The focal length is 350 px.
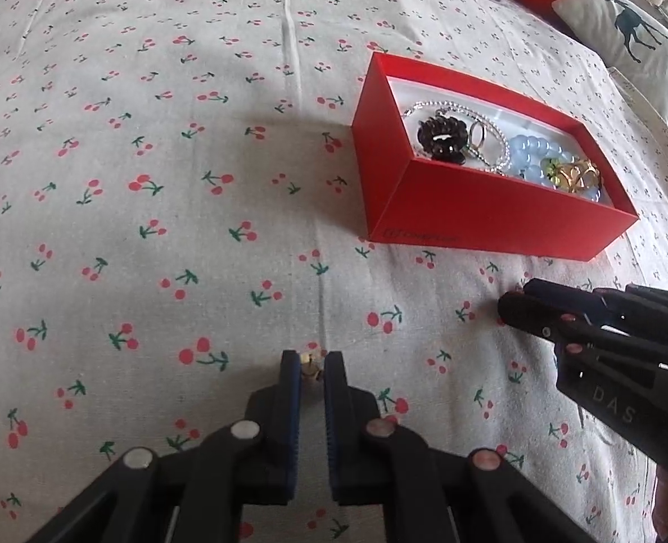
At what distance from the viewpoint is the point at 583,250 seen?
19.1 centimetres

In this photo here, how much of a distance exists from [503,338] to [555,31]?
601 mm

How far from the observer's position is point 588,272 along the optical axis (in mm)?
199

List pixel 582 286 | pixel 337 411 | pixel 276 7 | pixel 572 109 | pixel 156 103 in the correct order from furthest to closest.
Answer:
pixel 572 109
pixel 276 7
pixel 582 286
pixel 156 103
pixel 337 411

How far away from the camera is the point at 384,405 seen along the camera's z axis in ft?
0.425

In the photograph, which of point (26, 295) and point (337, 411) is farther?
point (26, 295)

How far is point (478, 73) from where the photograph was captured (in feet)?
0.949

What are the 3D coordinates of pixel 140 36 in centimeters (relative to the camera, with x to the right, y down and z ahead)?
(-15.3, -19.4, 20.1)

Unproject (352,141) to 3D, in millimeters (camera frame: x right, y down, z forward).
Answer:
(12, -79, 200)

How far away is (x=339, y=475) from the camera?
2.61 inches

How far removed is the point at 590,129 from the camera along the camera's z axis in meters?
0.327

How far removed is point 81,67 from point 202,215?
0.628 ft

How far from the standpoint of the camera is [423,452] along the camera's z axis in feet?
0.227

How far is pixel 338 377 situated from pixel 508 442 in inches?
3.90

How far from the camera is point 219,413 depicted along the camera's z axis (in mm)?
114

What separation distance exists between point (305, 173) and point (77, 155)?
12.8 centimetres

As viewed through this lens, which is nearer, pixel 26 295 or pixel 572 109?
pixel 26 295

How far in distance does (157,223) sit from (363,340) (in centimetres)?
10.3

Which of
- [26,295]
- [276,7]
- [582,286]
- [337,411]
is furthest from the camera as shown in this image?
[276,7]

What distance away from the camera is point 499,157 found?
0.170m

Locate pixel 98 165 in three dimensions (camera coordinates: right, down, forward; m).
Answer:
(-0.122, -0.056, 0.144)

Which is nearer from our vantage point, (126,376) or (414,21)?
(126,376)

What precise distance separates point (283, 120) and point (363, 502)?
0.628 ft
